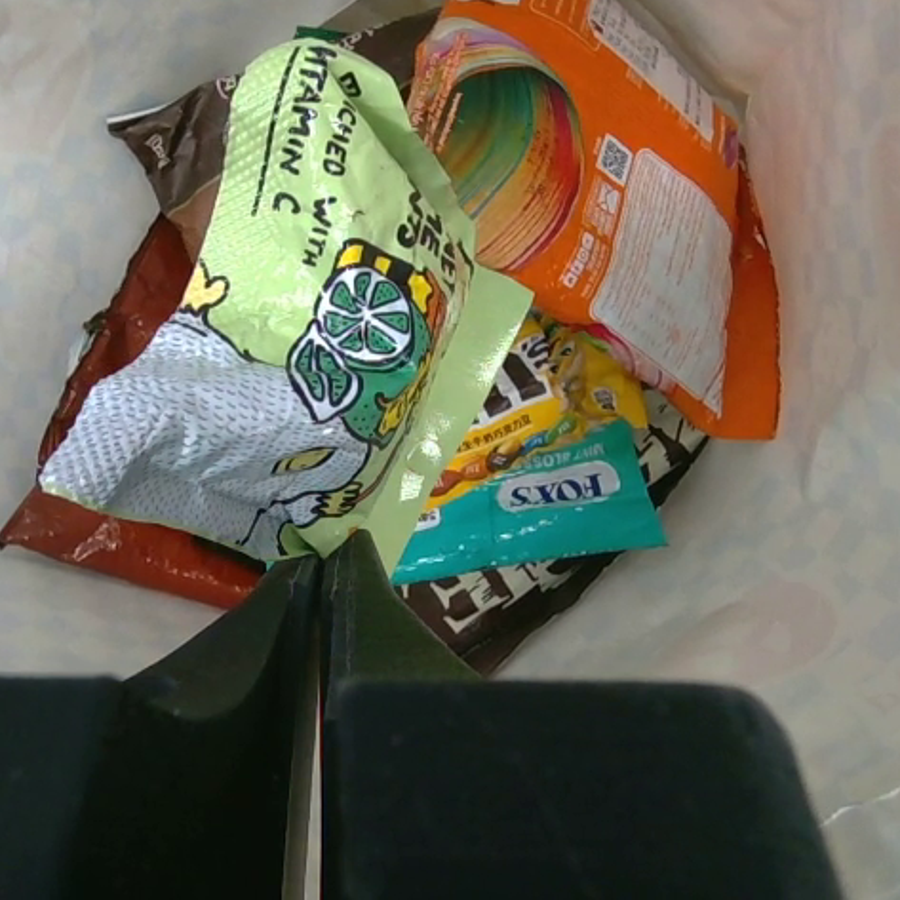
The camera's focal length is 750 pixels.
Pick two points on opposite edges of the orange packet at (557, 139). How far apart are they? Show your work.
True size: about 15.3 cm
Edge pixels: (439, 21), (775, 358)
Size in the image = sqrt((775 - 439)^2 + (358 - 21)^2) = 476 px
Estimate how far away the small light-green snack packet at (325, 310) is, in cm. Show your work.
True size: about 7.0 cm
Edge pixels: (211, 537), (415, 135)
Size in the image = sqrt((415 - 211)^2 + (537 - 135)^2) = 451 px
Distance = focal length * true size / size in the image = 750 * 7.0 / 451 = 11.6 cm
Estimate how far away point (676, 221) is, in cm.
22.9
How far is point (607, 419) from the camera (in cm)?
24.5
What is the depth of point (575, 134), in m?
0.211
